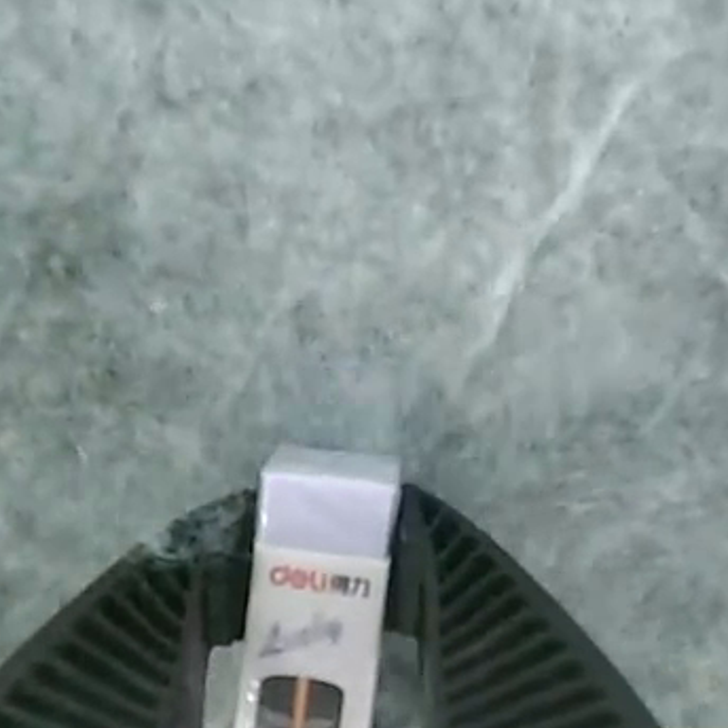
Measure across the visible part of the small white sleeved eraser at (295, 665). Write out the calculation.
Actual size ≈ 1.7 cm
Opposite edges: (244, 660), (378, 675)
Size in the image = sqrt((378 - 244)^2 + (675 - 660)^2) = 135 px
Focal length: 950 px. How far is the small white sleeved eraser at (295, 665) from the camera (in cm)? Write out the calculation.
Depth = focal length * actual size / size in the image = 950 * 1.7 / 135 = 12.0 cm
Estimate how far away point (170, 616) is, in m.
0.106
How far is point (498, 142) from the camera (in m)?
0.142
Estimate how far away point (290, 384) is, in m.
0.147
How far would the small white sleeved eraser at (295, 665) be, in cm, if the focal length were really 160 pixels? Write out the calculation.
Depth = focal length * actual size / size in the image = 160 * 1.7 / 135 = 2.0 cm
